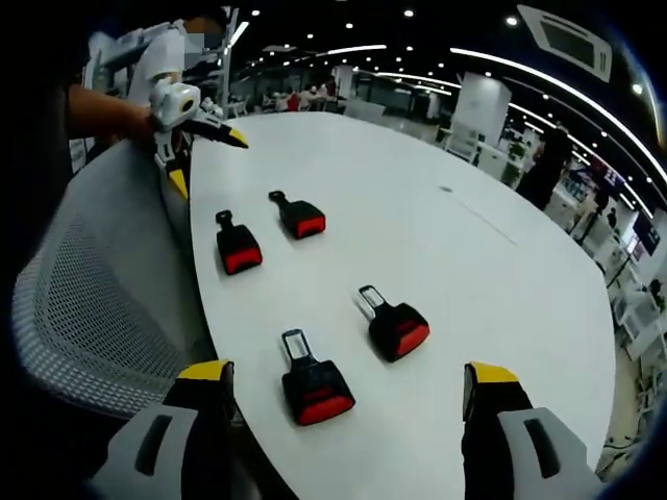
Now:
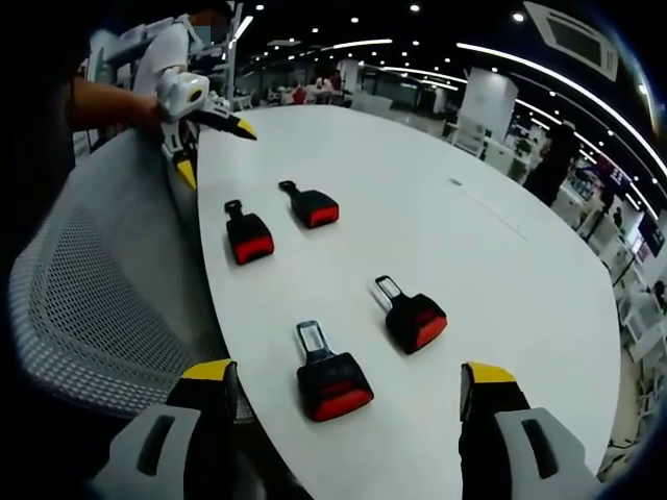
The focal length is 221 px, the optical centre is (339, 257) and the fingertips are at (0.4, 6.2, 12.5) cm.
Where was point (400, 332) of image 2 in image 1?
[383, 341]
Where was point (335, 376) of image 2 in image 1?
[318, 383]
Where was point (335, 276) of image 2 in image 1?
[320, 286]
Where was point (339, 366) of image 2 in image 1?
[322, 373]
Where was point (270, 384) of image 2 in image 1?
[257, 390]
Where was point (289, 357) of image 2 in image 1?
[275, 364]
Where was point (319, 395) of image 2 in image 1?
[303, 400]
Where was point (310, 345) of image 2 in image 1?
[294, 353]
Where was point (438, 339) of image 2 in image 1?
[420, 347]
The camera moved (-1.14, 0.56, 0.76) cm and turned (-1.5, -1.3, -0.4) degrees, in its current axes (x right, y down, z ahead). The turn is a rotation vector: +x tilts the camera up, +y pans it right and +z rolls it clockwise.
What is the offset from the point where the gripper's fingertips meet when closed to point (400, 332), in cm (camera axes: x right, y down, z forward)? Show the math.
Match in image 1: (383, 341)
Lens distortion: too large to triangulate
Depth by eye ~ 19.5 cm
Right of the camera ~ 5.7 cm
Down from the camera ~ 7.1 cm
From the fingertips = (right, down, depth) - fingertips = (5.7, 7.1, 19.5) - (0.4, 6.2, 12.5) = (5.3, 0.9, 7.0) cm
Would closing now pinch that exact spot? no
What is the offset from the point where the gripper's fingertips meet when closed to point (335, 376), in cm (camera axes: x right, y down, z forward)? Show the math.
Match in image 1: (318, 383)
Lens distortion: too large to triangulate
Depth by eye ~ 15.5 cm
Right of the camera ~ -0.3 cm
Down from the camera ~ 9.4 cm
From the fingertips = (right, down, depth) - fingertips = (-0.3, 9.4, 15.5) - (0.4, 6.2, 12.5) = (-0.7, 3.2, 3.0) cm
Would closing now pinch that exact spot? no
